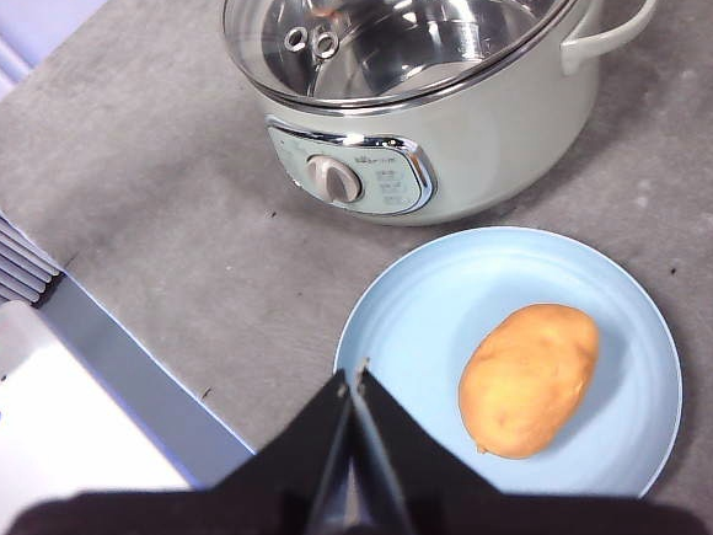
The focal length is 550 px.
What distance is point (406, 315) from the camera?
0.38 m

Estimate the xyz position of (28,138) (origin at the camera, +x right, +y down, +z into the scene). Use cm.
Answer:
(-37.9, -14.9, 64.5)

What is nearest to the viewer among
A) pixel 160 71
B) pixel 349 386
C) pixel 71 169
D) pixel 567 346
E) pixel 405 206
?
pixel 349 386

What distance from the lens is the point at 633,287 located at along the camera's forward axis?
1.092 ft

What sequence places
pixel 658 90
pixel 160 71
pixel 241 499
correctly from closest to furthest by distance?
1. pixel 241 499
2. pixel 658 90
3. pixel 160 71

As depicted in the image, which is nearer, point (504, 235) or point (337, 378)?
point (337, 378)

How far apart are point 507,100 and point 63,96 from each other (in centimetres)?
56.9

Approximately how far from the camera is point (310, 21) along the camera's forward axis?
1.399 ft

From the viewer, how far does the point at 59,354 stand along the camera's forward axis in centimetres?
47.8

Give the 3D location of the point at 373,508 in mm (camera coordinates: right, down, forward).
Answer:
(3, 43, 99)

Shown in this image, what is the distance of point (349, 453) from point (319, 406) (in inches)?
0.62

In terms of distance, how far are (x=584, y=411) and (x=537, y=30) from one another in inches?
8.49

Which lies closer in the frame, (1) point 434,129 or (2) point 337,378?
(2) point 337,378

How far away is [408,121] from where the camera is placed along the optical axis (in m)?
0.31

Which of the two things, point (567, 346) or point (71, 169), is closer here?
point (567, 346)

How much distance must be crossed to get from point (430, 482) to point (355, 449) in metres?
0.04

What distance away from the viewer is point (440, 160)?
339 millimetres

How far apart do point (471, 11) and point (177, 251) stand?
0.32 metres

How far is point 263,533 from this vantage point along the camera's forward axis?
0.173ft

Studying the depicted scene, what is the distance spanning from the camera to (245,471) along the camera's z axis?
84 millimetres

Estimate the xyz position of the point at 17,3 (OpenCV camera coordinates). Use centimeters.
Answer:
(-74.9, -58.6, 123.0)

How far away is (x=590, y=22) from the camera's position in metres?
0.32

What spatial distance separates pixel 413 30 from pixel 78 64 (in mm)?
455
